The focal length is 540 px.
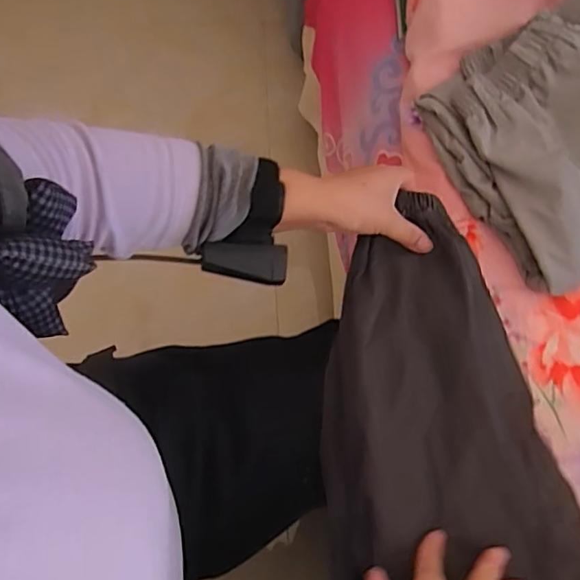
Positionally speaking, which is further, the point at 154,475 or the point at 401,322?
the point at 401,322

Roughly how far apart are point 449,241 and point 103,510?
375 millimetres

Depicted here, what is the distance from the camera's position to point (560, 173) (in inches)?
19.54

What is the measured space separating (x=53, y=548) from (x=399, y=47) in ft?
2.133

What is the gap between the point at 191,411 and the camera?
0.483m

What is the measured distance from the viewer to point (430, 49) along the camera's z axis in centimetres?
59.7

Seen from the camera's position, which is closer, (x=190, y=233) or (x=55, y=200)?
(x=55, y=200)

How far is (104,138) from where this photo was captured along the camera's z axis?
371 millimetres

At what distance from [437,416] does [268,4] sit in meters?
1.110

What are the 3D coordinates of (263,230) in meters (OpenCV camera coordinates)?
(-0.022, -0.048, 0.428)

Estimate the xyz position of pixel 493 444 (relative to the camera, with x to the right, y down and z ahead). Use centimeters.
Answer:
(16.0, 12.1, 43.7)

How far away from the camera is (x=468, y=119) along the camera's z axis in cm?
53.8

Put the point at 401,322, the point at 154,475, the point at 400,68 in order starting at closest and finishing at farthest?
the point at 154,475 → the point at 401,322 → the point at 400,68

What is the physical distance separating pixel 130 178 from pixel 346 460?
0.284m

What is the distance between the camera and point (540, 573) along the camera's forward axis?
404mm

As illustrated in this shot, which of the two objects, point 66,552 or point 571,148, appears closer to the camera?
point 66,552

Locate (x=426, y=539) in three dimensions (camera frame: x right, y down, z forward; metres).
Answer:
(0.103, 0.189, 0.421)

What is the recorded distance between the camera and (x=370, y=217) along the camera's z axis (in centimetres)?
45.4

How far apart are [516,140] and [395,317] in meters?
0.220

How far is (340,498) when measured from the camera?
45.3 centimetres

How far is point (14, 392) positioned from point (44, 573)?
2.60 inches

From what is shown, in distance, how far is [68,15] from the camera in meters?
1.312

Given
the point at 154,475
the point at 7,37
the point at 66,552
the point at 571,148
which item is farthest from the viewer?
the point at 7,37
